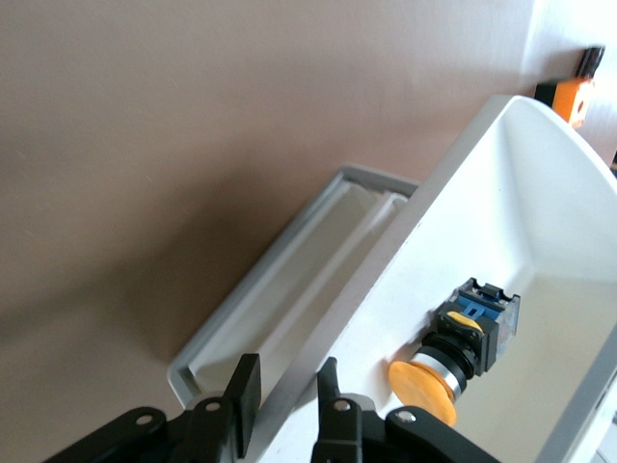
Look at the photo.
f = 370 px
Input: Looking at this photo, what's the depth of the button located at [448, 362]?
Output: Estimated at 19 cm.
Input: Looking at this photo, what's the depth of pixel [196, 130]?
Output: Estimated at 31 cm.
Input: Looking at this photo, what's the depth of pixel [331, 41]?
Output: Estimated at 36 cm.
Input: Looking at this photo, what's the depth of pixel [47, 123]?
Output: Estimated at 24 cm.
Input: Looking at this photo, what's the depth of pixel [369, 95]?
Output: Estimated at 41 cm.
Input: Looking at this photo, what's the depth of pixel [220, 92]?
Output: Estimated at 31 cm.
